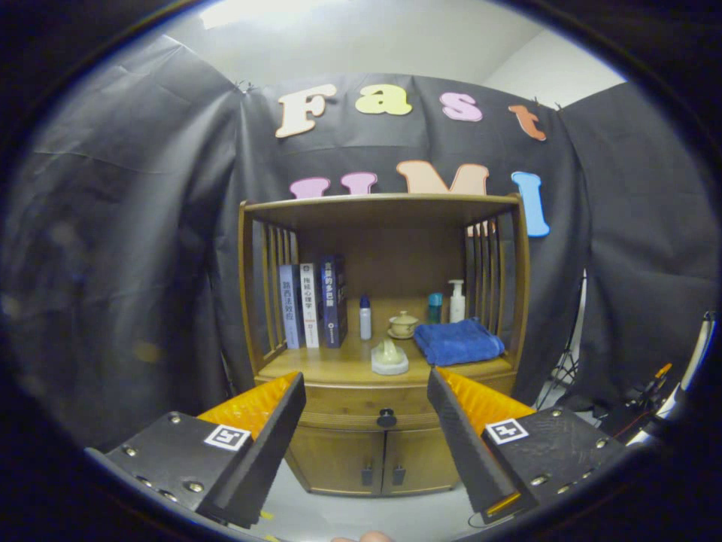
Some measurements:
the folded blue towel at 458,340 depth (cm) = 48.3
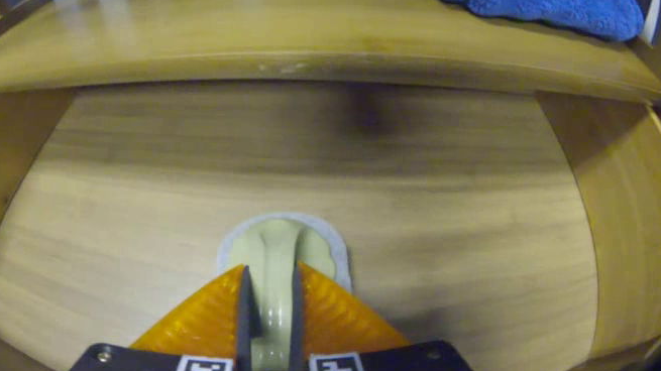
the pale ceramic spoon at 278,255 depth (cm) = 15.0
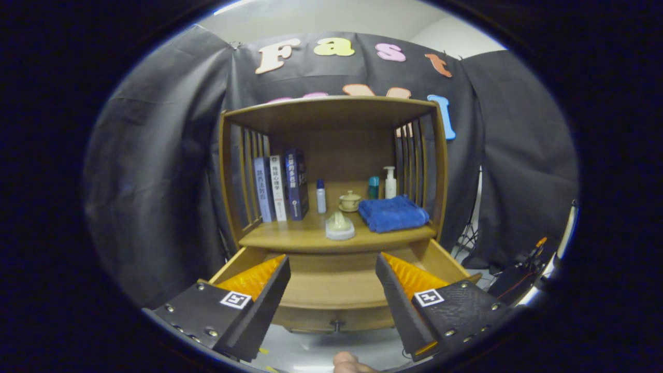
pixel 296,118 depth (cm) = 46.6
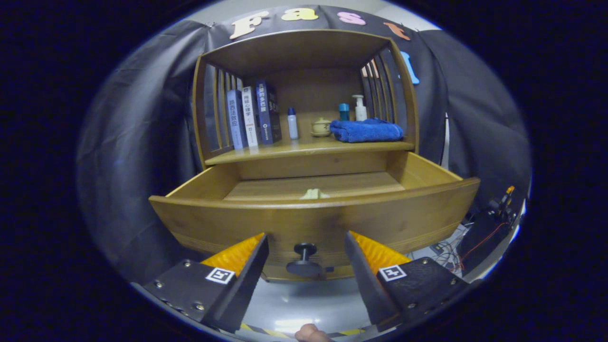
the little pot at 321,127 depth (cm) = 52.7
